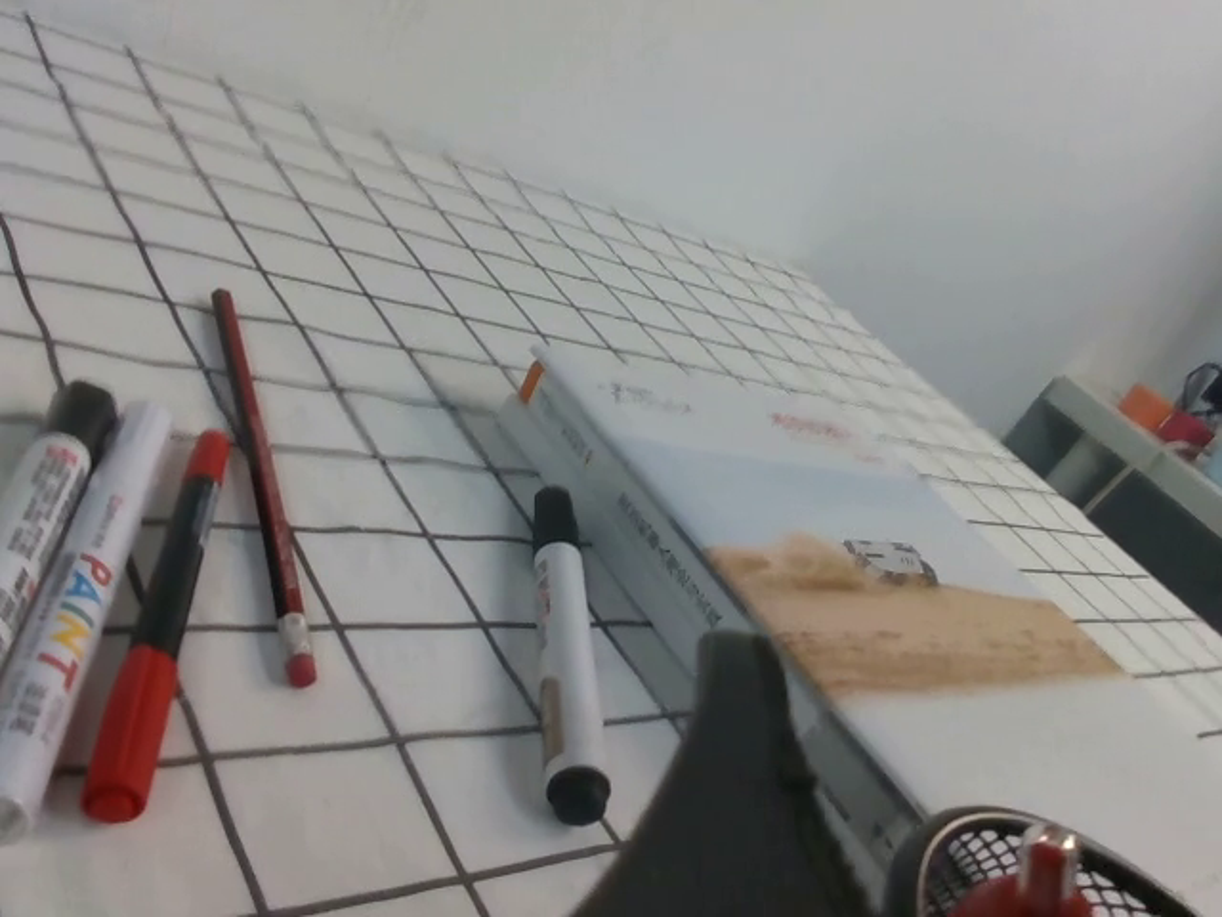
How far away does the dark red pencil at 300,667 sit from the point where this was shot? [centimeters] Around 27.6 centimetres
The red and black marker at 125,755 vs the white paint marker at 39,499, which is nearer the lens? The red and black marker
